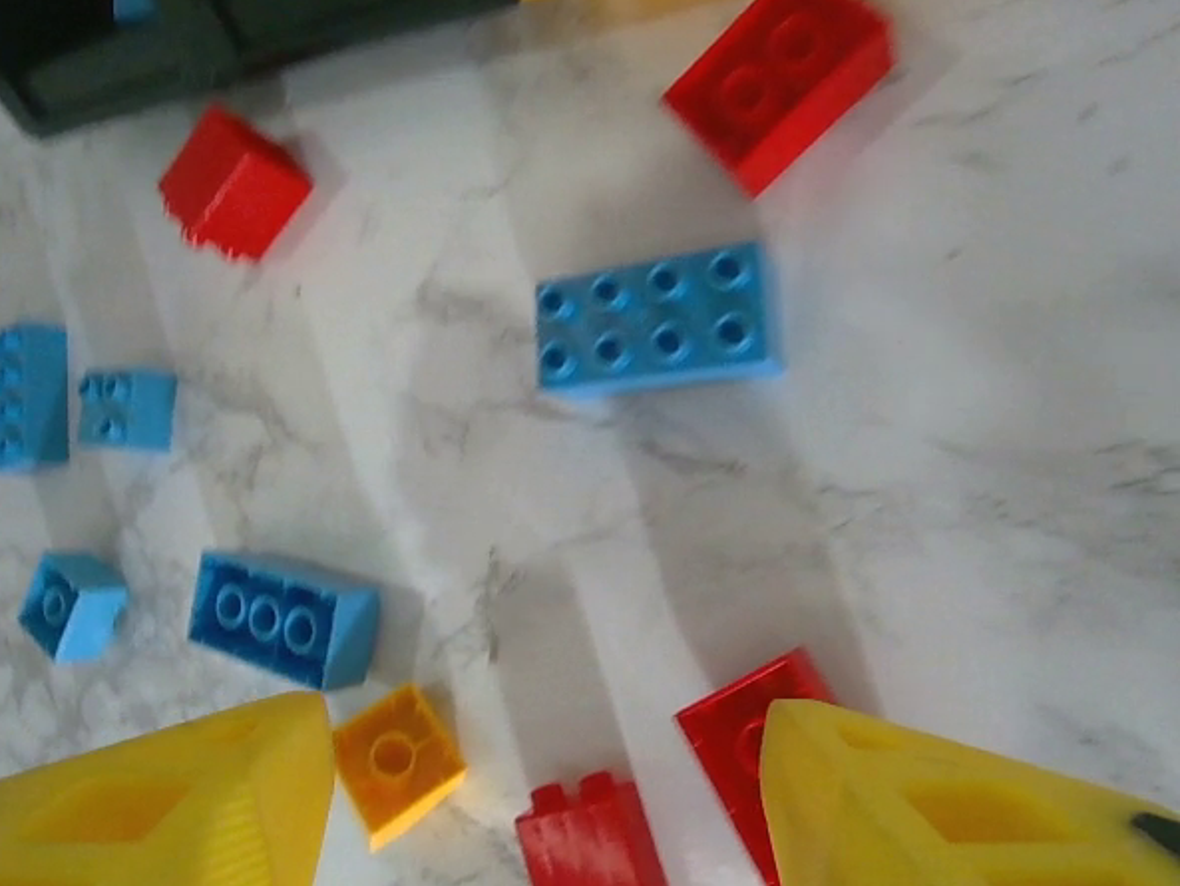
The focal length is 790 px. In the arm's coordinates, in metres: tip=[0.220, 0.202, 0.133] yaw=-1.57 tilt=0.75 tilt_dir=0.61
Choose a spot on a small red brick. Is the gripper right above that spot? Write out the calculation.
Small red brick: pixel (593, 843)
Spot straight below the gripper: (771, 645)
Gap right in the picture: about -0.043 m
Gap up in the picture: about -0.050 m
Picture right, in the arm's axes = (cos(yaw), sin(yaw)) = (cos(-1.57), sin(-1.57)) = (0.001, -1.000)
Picture up, in the arm's axes = (-sin(yaw), cos(yaw)) = (1.000, 0.001)
Move = gap right * picture right + gap up * picture up = -0.043 * (0.001, -1.000) + (-0.050) * (1.000, 0.001) = (-0.050, 0.043) m
Goal = tip + move = (0.220, 0.202) + (-0.050, 0.043) = (0.170, 0.245) m
Length of the move = sqrt((-0.050)^2 + 0.043^2) = 0.066 m
Lined up (within 0.02 m)? 0.066 >= 0.02, so no
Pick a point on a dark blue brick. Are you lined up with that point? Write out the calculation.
Dark blue brick: pixel (285, 622)
Spot straight below the gripper: (771, 645)
Gap right in the picture: about -0.146 m
Gap up in the picture: about 0.001 m
Picture right, in the arm's axes = (cos(yaw), sin(yaw)) = (cos(-1.57), sin(-1.57)) = (0.001, -1.000)
Picture up, in the arm's axes = (-sin(yaw), cos(yaw)) = (1.000, 0.001)
Move = gap right * picture right + gap up * picture up = -0.146 * (0.001, -1.000) + 0.001 * (1.000, 0.001) = (0.001, 0.146) m
Goal = tip + move = (0.220, 0.202) + (0.001, 0.146) = (0.221, 0.348) m
Length of the move = sqrt(0.001^2 + 0.146^2) = 0.146 m
Lined up (within 0.02 m)? 0.146 >= 0.02, so no
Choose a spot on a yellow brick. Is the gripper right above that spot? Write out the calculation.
Yellow brick: pixel (394, 755)
Spot straight below the gripper: (771, 645)
Gap right in the picture: about -0.104 m
Gap up in the picture: about -0.035 m
Picture right, in the arm's axes = (cos(yaw), sin(yaw)) = (cos(-1.57), sin(-1.57)) = (0.001, -1.000)
Picture up, in the arm's axes = (-sin(yaw), cos(yaw)) = (1.000, 0.001)
Move = gap right * picture right + gap up * picture up = -0.104 * (0.001, -1.000) + (-0.035) * (1.000, 0.001) = (-0.035, 0.104) m
Goal = tip + move = (0.220, 0.202) + (-0.035, 0.104) = (0.185, 0.306) m
Length of the move = sqrt((-0.035)^2 + 0.104^2) = 0.110 m
Lined up (within 0.02 m)? 0.110 >= 0.02, so no
